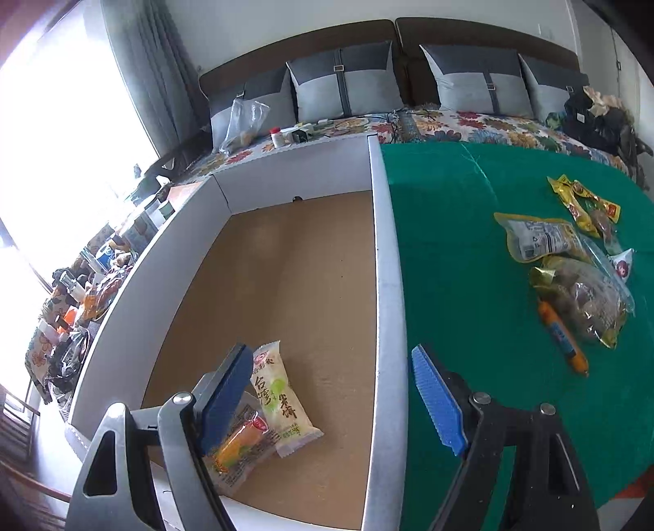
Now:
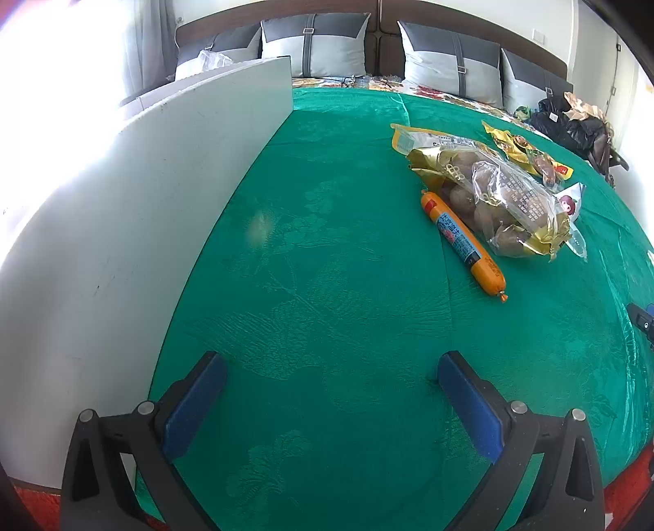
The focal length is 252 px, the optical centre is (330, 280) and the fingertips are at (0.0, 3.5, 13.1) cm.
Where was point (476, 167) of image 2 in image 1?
[577, 288]
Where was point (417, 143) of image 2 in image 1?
[522, 241]
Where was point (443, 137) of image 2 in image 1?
[536, 226]
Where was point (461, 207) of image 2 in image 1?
[561, 308]
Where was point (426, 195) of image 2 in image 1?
[542, 304]
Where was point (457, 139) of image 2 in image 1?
[547, 227]
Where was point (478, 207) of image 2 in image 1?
[575, 314]
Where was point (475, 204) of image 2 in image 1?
[573, 310]
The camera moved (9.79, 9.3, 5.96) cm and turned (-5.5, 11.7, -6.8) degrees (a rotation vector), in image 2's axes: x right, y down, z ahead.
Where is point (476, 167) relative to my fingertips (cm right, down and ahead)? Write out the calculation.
Match in image 1: (577, 288)
Lens distortion: too large to triangulate
Depth by eye ≈ 13.8 cm
Right of the camera ≈ 10.0 cm
Down from the camera ≈ -7.7 cm
Offset = (right, down, depth) - fingertips = (10.0, -7.7, 13.8) - (0.0, 3.5, 13.1) = (10.0, -11.2, 0.7) cm
Between the fingers? no
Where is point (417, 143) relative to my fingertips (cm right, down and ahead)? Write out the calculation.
Match in image 1: (522, 241)
Lens distortion: too large to triangulate
Depth by eye ≈ 21.8 cm
Right of the camera ≈ 8.9 cm
Down from the camera ≈ -13.9 cm
Offset = (right, down, depth) - fingertips = (8.9, -13.9, 21.8) - (0.0, 3.5, 13.1) = (8.9, -17.4, 8.7) cm
Between the fingers? no
